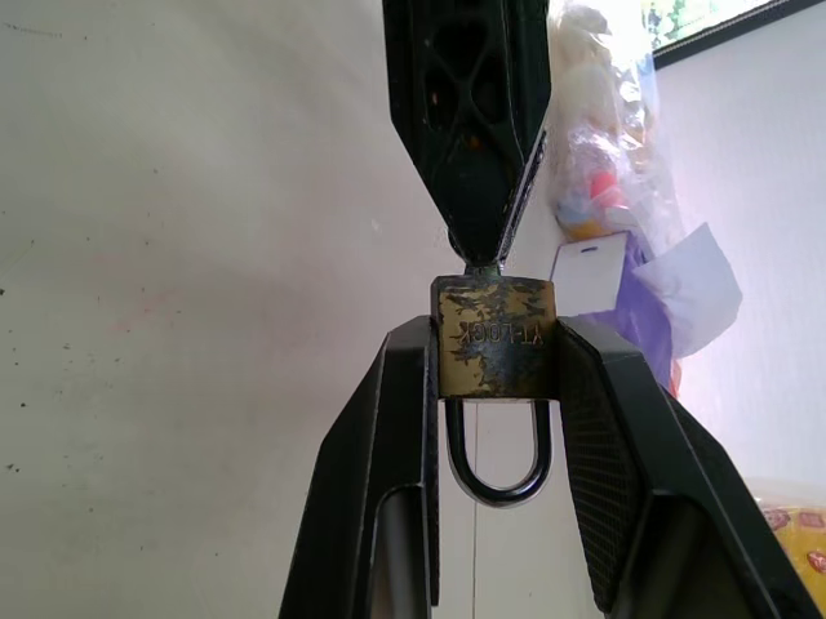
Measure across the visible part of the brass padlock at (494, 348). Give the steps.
Actual span ~ 2.3 cm
Opposite edges: (494, 276), (494, 397)
Span in the image = 397 - 276 = 121 px
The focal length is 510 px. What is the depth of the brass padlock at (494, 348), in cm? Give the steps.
Distance from the camera = focal length * actual span / span in the image = 510 * 2.3 / 121 = 9.7 cm
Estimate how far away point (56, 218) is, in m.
0.13
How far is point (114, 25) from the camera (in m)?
0.15
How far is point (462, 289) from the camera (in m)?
0.10
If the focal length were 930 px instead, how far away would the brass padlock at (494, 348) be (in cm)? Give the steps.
Distance from the camera = focal length * actual span / span in the image = 930 * 2.3 / 121 = 17.7 cm
